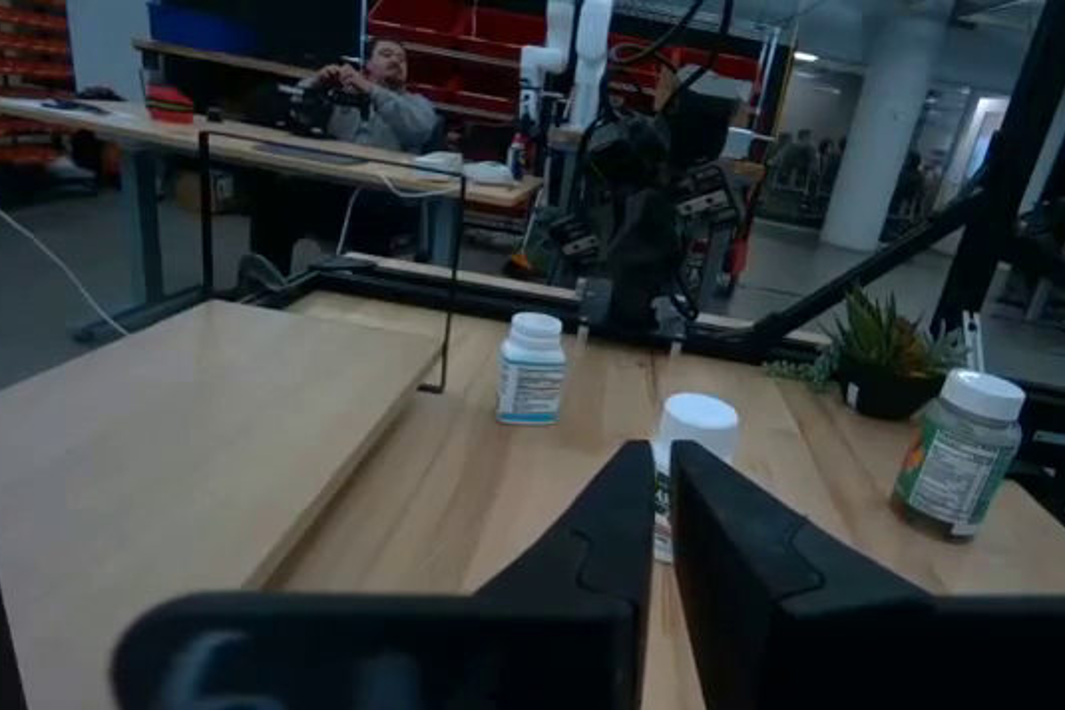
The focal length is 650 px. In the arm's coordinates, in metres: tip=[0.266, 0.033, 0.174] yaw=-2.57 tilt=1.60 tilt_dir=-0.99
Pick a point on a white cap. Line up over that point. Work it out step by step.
White cap: at (980, 394)
Where the gripper would land: below the image
Error right in the image ≈ 0.253 m
Error up in the image ≈ 0.312 m
Image right, in the arm's axes = (cos(yaw), sin(yaw)) = (cos(-2.57), sin(-2.57)) = (-0.841, -0.541)
Image up, in the arm's axes = (-sin(yaw), cos(yaw)) = (0.541, -0.841)
Move = error right × image right + error up × image up = 0.253 × (-0.841, -0.541) + 0.312 × (0.541, -0.841) = (-0.044, -0.399) m
Target = tip + move = (0.266, 0.033) + (-0.044, -0.399) = (0.222, -0.366) m
Length of the move = √((-0.044)² + (-0.399)²) = 0.401 m
Lined up before moving (within 0.02 m)? 0.401 ≥ 0.02, so no
